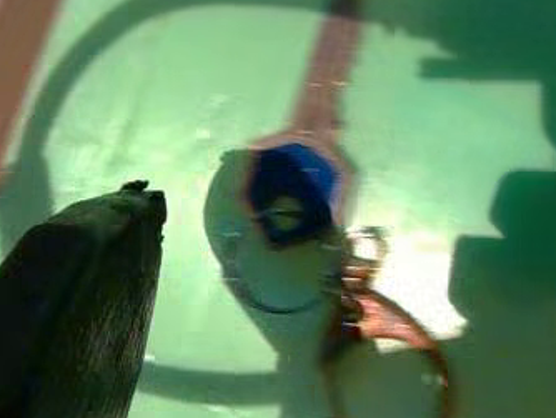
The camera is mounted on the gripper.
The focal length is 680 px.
lens-to-point at (248, 12) distance - 12.1 centimetres
the point at (440, 213) depth value - 11.2 centimetres
the point at (250, 303) observed depth - 12.4 centimetres
closest between the point at (488, 44) and the point at (74, 413) - The point at (74, 413)
the point at (390, 125) depth - 11.5 centimetres
the point at (555, 70) to the point at (440, 213) straight line - 3.1 centimetres
lens-to-point at (555, 70) distance - 10.6 centimetres
